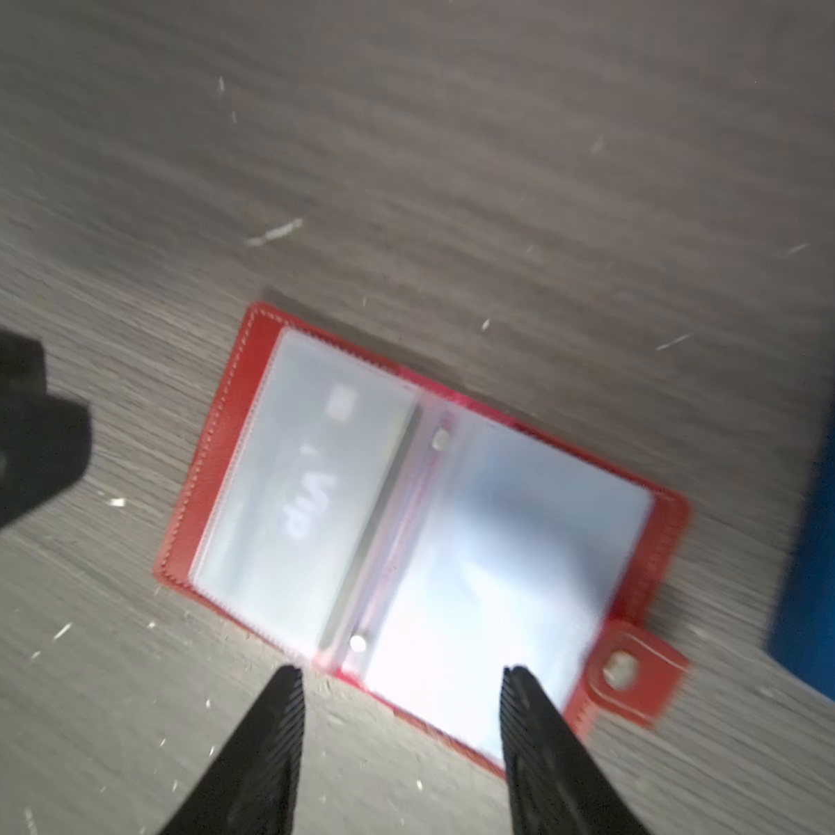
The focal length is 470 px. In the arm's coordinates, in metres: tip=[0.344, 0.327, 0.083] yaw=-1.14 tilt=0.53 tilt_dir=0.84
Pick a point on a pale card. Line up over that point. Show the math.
Pale card: pixel (516, 550)
Where the gripper would land: (445, 583)
Gap right in the image ≈ 0.023 m
Gap up in the image ≈ 0.011 m
Image right, in the arm's axes = (cos(yaw), sin(yaw)) = (cos(-1.14), sin(-1.14)) = (0.418, -0.909)
Image up, in the arm's axes = (-sin(yaw), cos(yaw)) = (0.909, 0.418)
Move = gap right * image right + gap up * image up = 0.023 * (0.418, -0.909) + 0.011 * (0.909, 0.418) = (0.020, -0.016) m
New position = tip + move = (0.344, 0.327) + (0.020, -0.016) = (0.364, 0.311) m
Length of the move = sqrt(0.020^2 + (-0.016)^2) = 0.026 m
Lined up before the move (within 0.02 m)? 0.026 >= 0.02, so no
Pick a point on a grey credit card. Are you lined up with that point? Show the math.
Grey credit card: pixel (305, 491)
Where the gripper would land: (445, 583)
Gap right in the image ≈ -0.050 m
Gap up in the image ≈ 0.028 m
Image right, in the arm's axes = (cos(yaw), sin(yaw)) = (cos(-1.14), sin(-1.14)) = (0.418, -0.909)
Image up, in the arm's axes = (-sin(yaw), cos(yaw)) = (0.909, 0.418)
Move = gap right * image right + gap up * image up = -0.050 * (0.418, -0.909) + 0.028 * (0.909, 0.418) = (0.005, 0.057) m
New position = tip + move = (0.344, 0.327) + (0.005, 0.057) = (0.349, 0.384) m
Length of the move = sqrt(0.005^2 + 0.057^2) = 0.057 m
Lined up (within 0.02 m)? 0.057 >= 0.02, so no
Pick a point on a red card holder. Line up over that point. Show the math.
Red card holder: pixel (227, 404)
Where the gripper would land: (445, 583)
Gap right in the image ≈ -0.080 m
Gap up in the image ≈ 0.058 m
Image right, in the arm's axes = (cos(yaw), sin(yaw)) = (cos(-1.14), sin(-1.14)) = (0.418, -0.909)
Image up, in the arm's axes = (-sin(yaw), cos(yaw)) = (0.909, 0.418)
Move = gap right * image right + gap up * image up = -0.080 * (0.418, -0.909) + 0.058 * (0.909, 0.418) = (0.019, 0.097) m
New position = tip + move = (0.344, 0.327) + (0.019, 0.097) = (0.363, 0.424) m
Length of the move = sqrt(0.019^2 + 0.097^2) = 0.099 m
Lined up before the move (within 0.02 m)? 0.099 >= 0.02, so no
